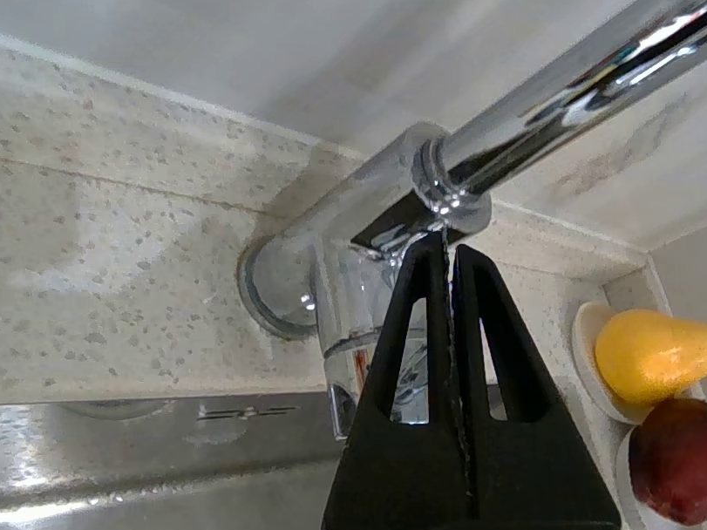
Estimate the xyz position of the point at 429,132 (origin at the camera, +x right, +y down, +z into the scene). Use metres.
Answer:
(0.028, -0.048, 0.205)

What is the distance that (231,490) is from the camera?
1.475 feet

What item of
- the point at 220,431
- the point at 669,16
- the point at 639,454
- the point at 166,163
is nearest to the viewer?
the point at 669,16

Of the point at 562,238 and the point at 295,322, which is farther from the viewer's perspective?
the point at 562,238

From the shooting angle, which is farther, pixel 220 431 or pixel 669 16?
pixel 220 431

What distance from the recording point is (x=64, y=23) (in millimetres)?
192

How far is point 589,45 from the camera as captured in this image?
0.161 meters

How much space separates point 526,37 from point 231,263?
0.537ft

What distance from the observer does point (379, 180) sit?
8.33 inches

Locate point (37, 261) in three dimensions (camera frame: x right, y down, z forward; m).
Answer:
(-0.112, -0.001, 0.209)

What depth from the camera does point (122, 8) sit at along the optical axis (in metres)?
0.191

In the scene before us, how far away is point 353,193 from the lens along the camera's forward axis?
220mm

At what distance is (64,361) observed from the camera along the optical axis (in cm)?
20.0

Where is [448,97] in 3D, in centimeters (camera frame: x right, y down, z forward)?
(4.4, -7.7, 26.0)

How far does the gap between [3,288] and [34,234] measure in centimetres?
2.5

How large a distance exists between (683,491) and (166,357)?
35.1cm

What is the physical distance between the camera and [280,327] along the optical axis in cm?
26.4

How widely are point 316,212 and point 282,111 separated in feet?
0.162

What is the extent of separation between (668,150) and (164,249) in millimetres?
296

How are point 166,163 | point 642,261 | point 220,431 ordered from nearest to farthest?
point 166,163, point 220,431, point 642,261

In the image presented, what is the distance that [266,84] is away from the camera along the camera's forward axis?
9.20 inches

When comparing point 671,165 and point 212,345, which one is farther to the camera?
point 671,165

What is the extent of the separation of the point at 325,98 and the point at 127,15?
83mm
